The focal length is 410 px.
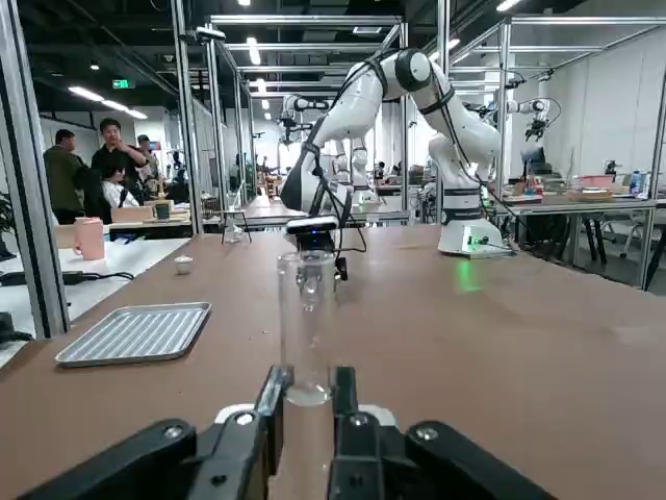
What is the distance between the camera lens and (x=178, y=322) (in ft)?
2.496

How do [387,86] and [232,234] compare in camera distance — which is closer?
[387,86]

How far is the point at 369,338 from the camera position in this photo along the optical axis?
0.672 m

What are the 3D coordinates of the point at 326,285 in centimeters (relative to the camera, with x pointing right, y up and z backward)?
(-0.3, -1.1, -14.2)

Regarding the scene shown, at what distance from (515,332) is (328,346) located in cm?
61.7

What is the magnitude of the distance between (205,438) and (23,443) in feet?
1.553

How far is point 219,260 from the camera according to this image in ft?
4.301

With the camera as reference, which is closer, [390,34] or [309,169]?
[309,169]

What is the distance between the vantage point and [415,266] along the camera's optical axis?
1155mm

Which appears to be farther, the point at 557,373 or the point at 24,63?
the point at 24,63

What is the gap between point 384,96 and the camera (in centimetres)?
102.1

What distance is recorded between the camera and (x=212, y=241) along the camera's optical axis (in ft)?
5.649

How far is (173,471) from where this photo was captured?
0.321 ft

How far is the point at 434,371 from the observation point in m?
0.555

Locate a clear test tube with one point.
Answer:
(306, 313)

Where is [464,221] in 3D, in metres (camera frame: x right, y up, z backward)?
(0.408, 0.108, -1.267)

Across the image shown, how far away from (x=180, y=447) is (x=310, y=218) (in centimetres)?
79.9

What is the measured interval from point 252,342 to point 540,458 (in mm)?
447
